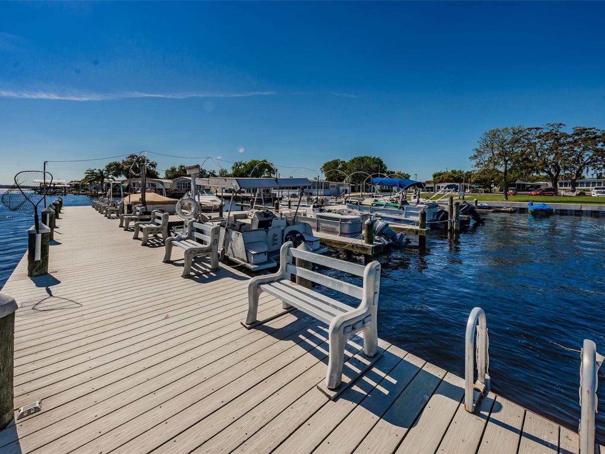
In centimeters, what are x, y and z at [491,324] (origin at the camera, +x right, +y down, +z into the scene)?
(436, 227, 693)

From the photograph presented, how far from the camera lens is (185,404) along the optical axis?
254 centimetres

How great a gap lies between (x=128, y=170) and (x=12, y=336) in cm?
8854

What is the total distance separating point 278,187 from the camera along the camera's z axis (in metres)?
8.02

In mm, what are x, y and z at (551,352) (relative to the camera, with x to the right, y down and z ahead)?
(4777, 2427, 5817)

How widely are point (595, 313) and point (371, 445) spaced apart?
29.7 ft

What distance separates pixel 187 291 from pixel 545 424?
4997 mm

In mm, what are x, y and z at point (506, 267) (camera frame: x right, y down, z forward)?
(8189, 1633, 12106)

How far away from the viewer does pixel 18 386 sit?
2639mm

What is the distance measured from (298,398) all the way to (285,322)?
1.49m

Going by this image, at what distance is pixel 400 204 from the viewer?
23.4 meters

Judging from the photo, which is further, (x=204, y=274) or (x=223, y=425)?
(x=204, y=274)

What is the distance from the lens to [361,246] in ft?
41.9

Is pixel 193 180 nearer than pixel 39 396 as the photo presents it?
No

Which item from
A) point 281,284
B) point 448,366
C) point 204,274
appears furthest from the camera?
point 204,274

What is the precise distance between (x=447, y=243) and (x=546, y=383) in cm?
1356

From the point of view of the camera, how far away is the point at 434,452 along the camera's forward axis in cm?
220

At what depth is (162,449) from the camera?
2095 mm

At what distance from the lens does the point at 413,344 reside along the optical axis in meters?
5.86

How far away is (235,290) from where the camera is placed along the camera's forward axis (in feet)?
17.5

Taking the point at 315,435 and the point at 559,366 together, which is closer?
the point at 315,435

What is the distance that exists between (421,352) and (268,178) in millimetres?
5343

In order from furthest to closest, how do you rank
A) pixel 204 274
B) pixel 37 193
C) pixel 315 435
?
pixel 37 193 > pixel 204 274 > pixel 315 435
